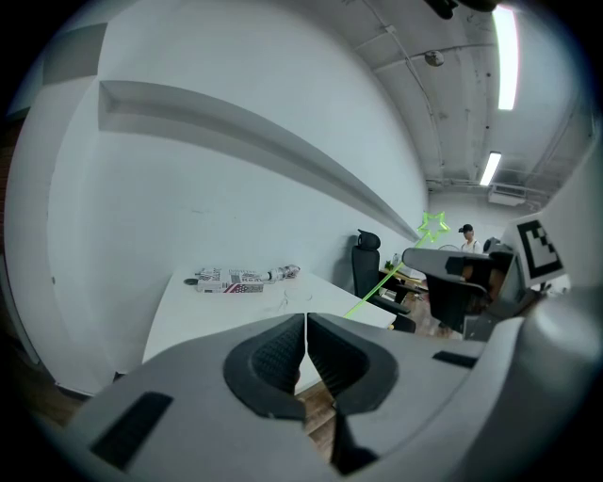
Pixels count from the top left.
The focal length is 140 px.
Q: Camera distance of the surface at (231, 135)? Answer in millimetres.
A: Roughly 555 millimetres
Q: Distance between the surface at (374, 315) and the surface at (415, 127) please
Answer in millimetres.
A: Roughly 3132 millimetres
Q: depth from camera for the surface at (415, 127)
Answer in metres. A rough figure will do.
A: Roughly 1.71 metres
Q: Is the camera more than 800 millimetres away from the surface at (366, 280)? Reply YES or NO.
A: YES
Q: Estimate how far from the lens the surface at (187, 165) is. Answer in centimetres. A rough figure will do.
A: Roughly 47 centimetres
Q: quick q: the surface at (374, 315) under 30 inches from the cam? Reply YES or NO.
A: YES
